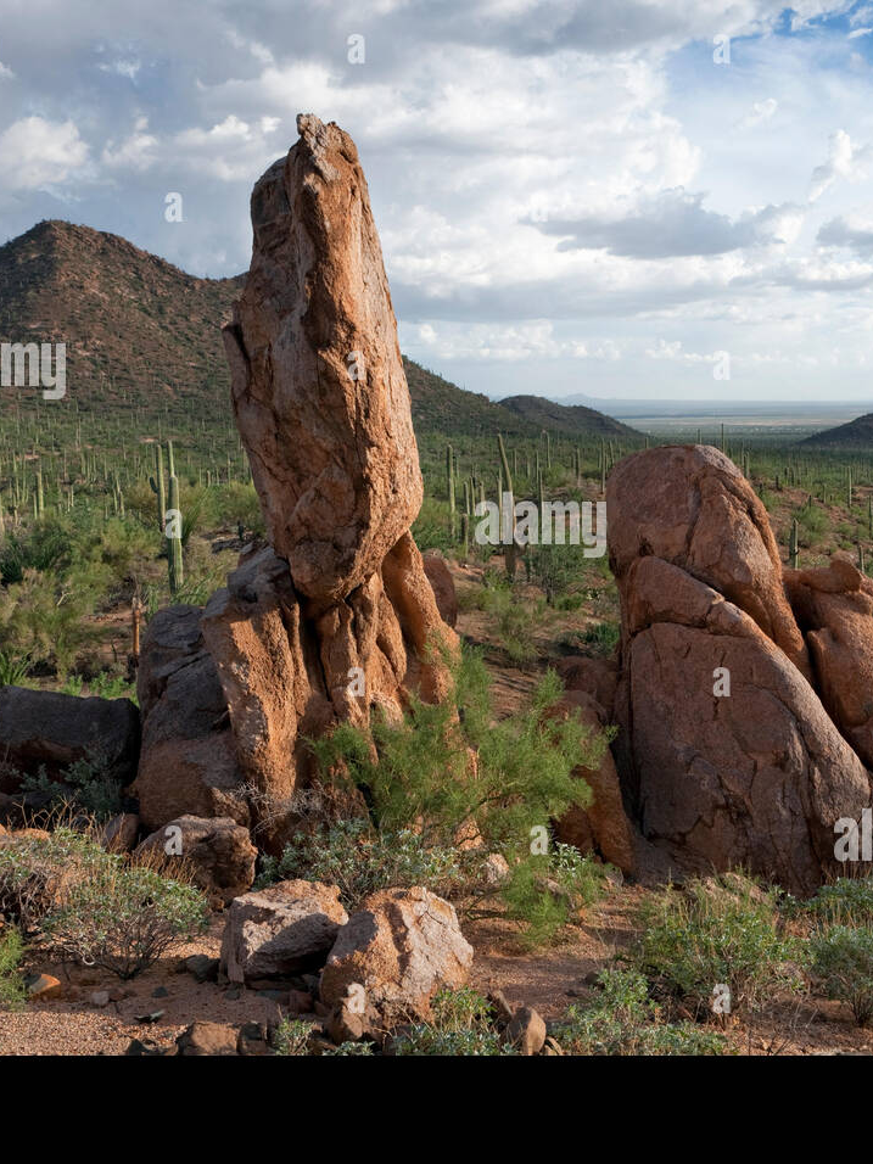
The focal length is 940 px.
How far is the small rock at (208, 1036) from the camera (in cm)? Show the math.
Opposite edges: (178, 1039), (238, 1039)
Physical span ≈ 33.0 cm
Span in the image = 238 − 178 = 60 px
Depth = focal length × physical span / span in the image = 940 × 33.0 / 60 = 517.0 cm
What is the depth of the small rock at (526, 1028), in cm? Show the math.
Opposite edges: (525, 1006), (525, 1055)
Physical span ≈ 28.2 cm
Span in the image = 1055 − 1006 = 49 px
Depth = focal length × physical span / span in the image = 940 × 28.2 / 49 = 541.0 cm
